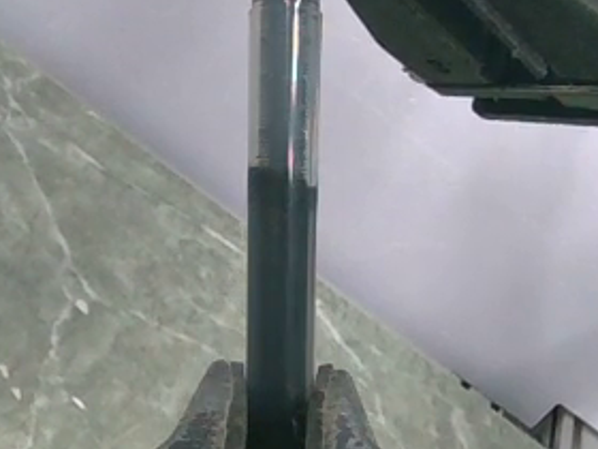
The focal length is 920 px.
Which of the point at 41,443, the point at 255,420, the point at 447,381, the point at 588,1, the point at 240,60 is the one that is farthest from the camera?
the point at 240,60

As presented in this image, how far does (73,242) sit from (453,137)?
11.44 inches

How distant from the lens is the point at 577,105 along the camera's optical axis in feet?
0.576

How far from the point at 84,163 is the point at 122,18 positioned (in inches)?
6.20

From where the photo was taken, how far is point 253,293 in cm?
12.5

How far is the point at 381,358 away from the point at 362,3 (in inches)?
20.27

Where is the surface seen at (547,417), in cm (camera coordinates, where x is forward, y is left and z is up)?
(73.7, -20.3, -15.7)

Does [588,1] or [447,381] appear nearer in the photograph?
[588,1]

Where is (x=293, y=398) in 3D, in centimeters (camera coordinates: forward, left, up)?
(12.1, 0.1, -2.3)

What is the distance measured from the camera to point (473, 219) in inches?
27.82

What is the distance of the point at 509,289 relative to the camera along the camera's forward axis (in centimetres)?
71.7

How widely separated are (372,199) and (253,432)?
24.15 inches

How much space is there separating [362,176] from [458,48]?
21.81 inches

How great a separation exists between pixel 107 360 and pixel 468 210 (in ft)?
1.054

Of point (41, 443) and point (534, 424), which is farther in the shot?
point (534, 424)

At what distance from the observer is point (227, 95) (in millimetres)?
740

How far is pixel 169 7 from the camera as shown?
0.733m

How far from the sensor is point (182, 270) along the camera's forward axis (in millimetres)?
609

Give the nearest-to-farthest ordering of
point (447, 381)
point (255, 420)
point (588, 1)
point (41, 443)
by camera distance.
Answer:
point (255, 420) < point (588, 1) < point (41, 443) < point (447, 381)

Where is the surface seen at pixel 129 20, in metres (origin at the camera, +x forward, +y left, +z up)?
(0.746, 0.133, 0.161)

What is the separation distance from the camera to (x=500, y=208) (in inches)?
27.47

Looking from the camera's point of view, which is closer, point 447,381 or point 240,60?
point 447,381

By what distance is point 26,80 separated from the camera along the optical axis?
69.3 centimetres
